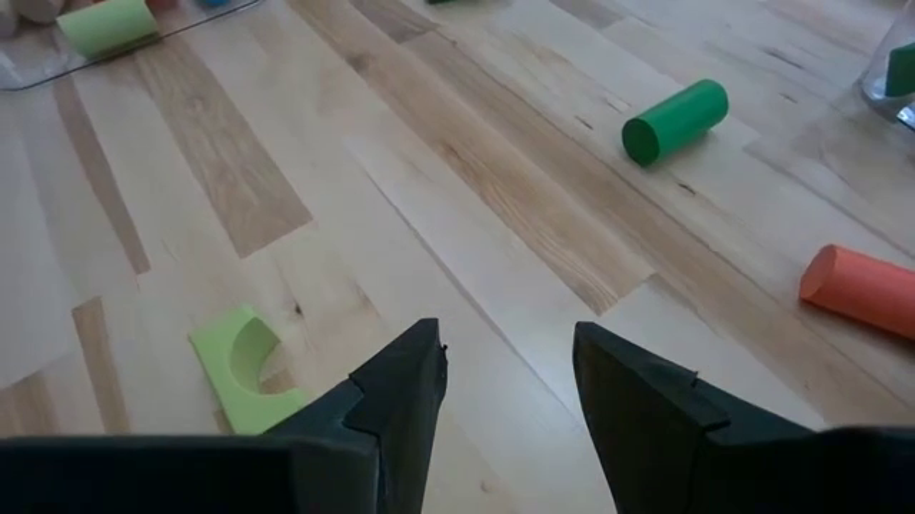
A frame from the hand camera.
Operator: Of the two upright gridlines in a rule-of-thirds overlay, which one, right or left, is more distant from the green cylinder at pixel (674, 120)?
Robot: left
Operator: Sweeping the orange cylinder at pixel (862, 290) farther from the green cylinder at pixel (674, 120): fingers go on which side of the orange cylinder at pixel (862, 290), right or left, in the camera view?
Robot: left
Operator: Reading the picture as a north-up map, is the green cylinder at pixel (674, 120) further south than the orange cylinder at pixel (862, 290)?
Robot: no
